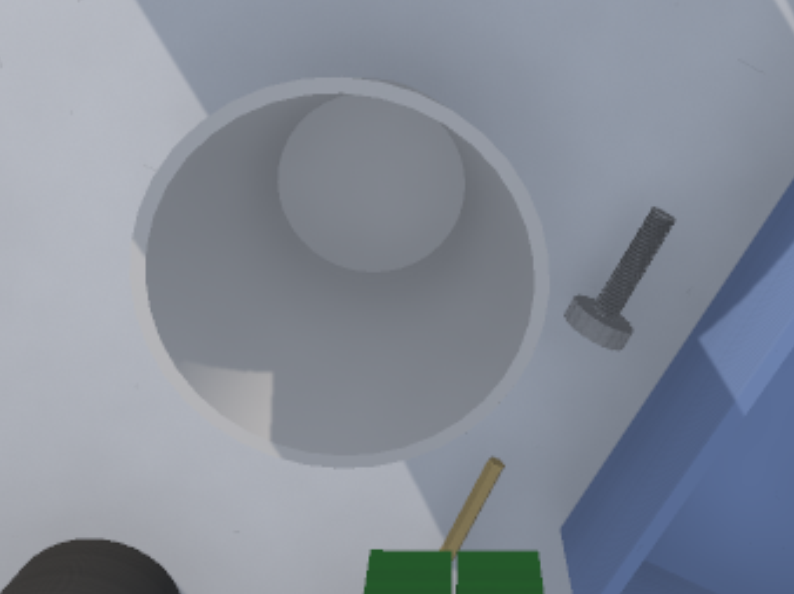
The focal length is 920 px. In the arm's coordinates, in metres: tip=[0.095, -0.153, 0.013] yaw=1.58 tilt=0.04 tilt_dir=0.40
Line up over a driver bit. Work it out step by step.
Driver bit: pixel (473, 505)
Going straight down, the gripper lands at: (451, 353)
Error right in the picture ≈ 0.007 m
Error up in the picture ≈ -0.075 m
Picture right, in the arm's axes = (cos(yaw), sin(yaw)) = (cos(1.58), sin(1.58)) = (-0.009, 1.000)
Picture up, in the arm's axes = (-sin(yaw), cos(yaw)) = (-1.000, -0.009)
Move = error right × picture right + error up × picture up = 0.007 × (-0.009, 1.000) + (-0.075) × (-1.000, -0.009) = (0.075, 0.008) m
New position = tip + move = (0.095, -0.153) + (0.075, 0.008) = (0.170, -0.145) m
Distance to move = √(0.075² + 0.008²) = 0.075 m
Lined up already (within 0.02 m)? 0.075 ≥ 0.02, so no
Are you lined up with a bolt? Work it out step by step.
Bolt: pixel (618, 285)
Going straight down, the gripper lands at: (451, 353)
Error right in the picture ≈ 0.046 m
Error up in the picture ≈ 0.001 m
Picture right, in the arm's axes = (cos(yaw), sin(yaw)) = (cos(1.58), sin(1.58)) = (-0.009, 1.000)
Picture up, in the arm's axes = (-sin(yaw), cos(yaw)) = (-1.000, -0.009)
Move = error right × picture right + error up × picture up = 0.046 × (-0.009, 1.000) + 0.001 × (-1.000, -0.009) = (-0.001, 0.046) m
New position = tip + move = (0.095, -0.153) + (-0.001, 0.046) = (0.094, -0.107) m
Distance to move = √((-0.001)² + 0.046²) = 0.046 m
Lined up (within 0.02 m)? 0.046 ≥ 0.02, so no
